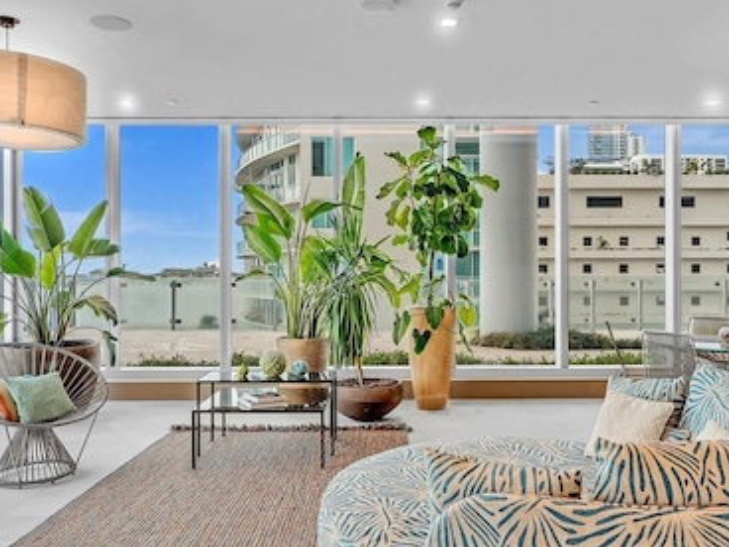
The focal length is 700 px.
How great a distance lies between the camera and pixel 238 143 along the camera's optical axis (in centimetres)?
734

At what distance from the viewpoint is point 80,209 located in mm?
7290

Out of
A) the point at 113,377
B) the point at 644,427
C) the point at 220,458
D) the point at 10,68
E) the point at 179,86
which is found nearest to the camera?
the point at 644,427

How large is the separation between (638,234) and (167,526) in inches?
227

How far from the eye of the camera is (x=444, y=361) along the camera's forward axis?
6543 mm

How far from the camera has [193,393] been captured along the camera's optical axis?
7078mm

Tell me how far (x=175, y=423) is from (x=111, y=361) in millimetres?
1459

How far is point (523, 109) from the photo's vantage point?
6496mm

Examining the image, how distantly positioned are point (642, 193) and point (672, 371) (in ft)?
10.3

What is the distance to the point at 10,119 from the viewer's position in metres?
3.81

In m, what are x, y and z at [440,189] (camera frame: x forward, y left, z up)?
(6.57, -0.72, 0.78)

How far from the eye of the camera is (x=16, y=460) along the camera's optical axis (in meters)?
4.21

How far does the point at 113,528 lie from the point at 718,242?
646 centimetres

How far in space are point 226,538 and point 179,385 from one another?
13.6 ft

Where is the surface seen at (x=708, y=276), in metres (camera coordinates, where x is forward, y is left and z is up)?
(7.20, -3.58, -0.04)

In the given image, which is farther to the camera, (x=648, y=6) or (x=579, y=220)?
(x=579, y=220)

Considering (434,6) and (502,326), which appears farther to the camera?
(502,326)

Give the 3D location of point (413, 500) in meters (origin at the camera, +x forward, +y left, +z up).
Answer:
(2.53, -0.18, -0.84)

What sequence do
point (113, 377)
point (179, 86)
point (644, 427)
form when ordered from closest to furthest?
point (644, 427) < point (179, 86) < point (113, 377)

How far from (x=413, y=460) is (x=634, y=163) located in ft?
17.6

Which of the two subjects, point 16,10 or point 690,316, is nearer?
point 16,10

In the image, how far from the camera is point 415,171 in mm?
7135

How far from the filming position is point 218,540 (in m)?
3.12
